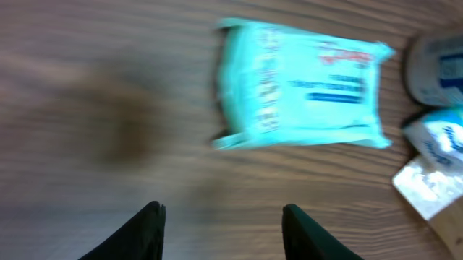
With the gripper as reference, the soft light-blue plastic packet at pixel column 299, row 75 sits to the right.
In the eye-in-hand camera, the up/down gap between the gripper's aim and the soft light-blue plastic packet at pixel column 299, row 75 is 42 mm up.
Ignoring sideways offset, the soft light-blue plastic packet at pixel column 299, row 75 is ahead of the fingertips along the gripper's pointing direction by 68 mm.
